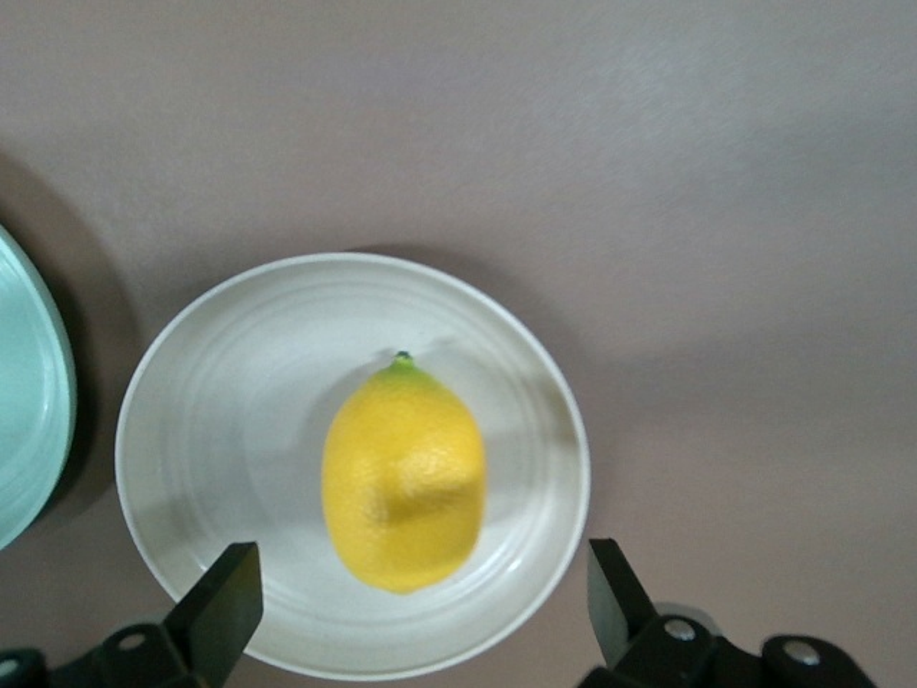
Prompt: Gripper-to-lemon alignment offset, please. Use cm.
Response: 0.9 left, 1.1 up

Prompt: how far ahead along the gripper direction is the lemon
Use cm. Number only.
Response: 3.0

